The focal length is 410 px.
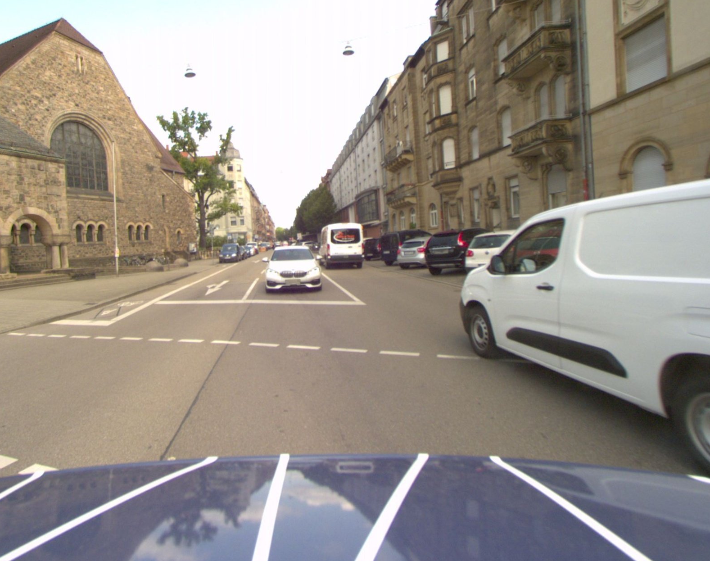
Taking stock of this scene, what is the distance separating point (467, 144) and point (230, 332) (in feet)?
75.6

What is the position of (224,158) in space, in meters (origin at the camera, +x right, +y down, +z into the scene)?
(-21.11, -19.52, 61.72)

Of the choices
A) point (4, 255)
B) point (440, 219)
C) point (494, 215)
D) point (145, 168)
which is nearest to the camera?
point (4, 255)

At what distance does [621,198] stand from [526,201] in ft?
18.5

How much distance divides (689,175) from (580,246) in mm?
12625

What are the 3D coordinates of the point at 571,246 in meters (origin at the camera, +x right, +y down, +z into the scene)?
(1.74, -0.30, 3.76)

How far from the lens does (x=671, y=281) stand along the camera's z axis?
116 inches

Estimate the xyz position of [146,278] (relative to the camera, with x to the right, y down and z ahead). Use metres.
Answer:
(-11.67, -0.06, 21.19)

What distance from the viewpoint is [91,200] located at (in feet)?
95.5

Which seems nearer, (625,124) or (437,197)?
(625,124)

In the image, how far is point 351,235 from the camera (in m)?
21.3

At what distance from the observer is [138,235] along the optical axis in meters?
34.5

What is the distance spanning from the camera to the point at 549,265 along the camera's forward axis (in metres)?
4.11

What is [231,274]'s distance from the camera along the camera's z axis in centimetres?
2282

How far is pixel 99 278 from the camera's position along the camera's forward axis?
21.3 m

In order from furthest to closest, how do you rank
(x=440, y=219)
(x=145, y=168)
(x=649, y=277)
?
(x=145, y=168)
(x=440, y=219)
(x=649, y=277)

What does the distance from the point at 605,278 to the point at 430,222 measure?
1259 inches

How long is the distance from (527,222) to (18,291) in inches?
936

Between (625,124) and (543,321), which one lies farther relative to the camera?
(625,124)

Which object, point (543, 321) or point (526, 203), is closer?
point (543, 321)

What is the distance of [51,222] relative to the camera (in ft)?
63.2

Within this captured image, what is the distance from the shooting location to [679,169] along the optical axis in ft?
44.9

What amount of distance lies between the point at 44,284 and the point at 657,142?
24837 mm
